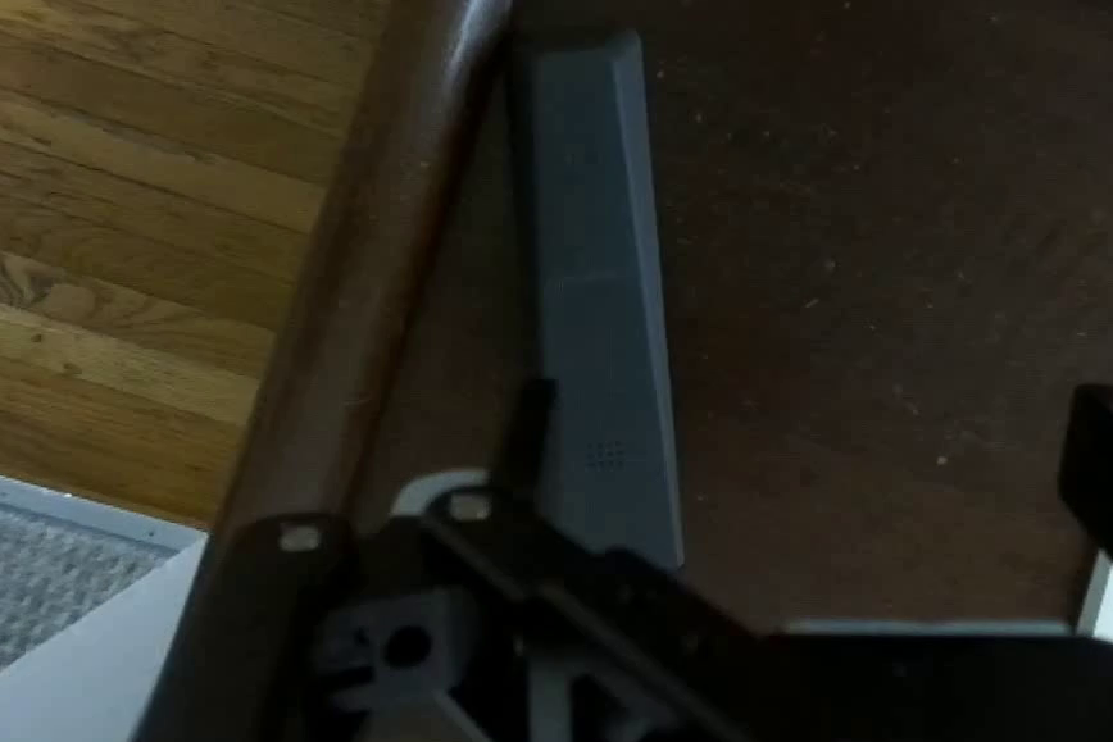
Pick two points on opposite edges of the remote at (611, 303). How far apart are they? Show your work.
True span ≈ 4.0 cm
Edge pixels: (536, 310), (661, 300)
Span in pixels = √((661 - 536)² + (310 - 300)²) = 125 px
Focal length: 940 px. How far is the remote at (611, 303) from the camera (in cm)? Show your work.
Distance from the camera = focal length × true span / span in pixels = 940 × 4.0 / 125 = 30.1 cm
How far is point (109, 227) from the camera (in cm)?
96.6
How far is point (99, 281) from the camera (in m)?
0.968
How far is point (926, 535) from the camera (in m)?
0.325
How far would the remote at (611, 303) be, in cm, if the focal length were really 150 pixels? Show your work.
Distance from the camera = focal length × true span / span in pixels = 150 × 4.0 / 125 = 4.8 cm
